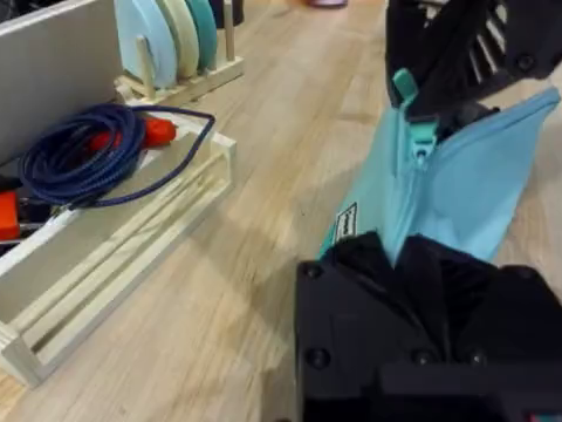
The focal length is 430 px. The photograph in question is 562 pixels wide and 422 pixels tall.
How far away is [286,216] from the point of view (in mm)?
309

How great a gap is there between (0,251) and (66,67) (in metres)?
0.12

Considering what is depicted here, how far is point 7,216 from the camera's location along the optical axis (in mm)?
238

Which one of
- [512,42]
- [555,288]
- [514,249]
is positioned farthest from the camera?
[514,249]

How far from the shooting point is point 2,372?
218 millimetres

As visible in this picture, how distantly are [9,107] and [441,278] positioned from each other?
0.815ft

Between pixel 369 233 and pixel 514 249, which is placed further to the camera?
pixel 514 249

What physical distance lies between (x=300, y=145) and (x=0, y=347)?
25.7 centimetres

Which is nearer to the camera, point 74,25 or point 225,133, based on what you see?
point 74,25

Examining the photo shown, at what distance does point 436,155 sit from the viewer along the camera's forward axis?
0.712 feet

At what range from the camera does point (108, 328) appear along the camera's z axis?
23.8cm

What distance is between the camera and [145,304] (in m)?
0.25

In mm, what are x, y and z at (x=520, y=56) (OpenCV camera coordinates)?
(95, -61, 168)

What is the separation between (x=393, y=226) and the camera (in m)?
0.19

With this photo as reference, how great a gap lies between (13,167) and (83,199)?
0.199 feet

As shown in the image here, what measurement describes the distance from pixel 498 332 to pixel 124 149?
0.22 metres

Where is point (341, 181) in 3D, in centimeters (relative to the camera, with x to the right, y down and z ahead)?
(4.8, -2.4, 34.1)

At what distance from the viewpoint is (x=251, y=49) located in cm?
49.1

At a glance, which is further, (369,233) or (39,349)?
(39,349)

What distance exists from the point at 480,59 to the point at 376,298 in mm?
113

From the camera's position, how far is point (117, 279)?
25.2 cm

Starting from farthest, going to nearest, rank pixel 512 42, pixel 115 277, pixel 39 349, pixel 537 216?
pixel 537 216 > pixel 115 277 > pixel 39 349 > pixel 512 42

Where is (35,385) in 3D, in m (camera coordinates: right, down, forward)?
(-0.121, 0.086, 0.212)
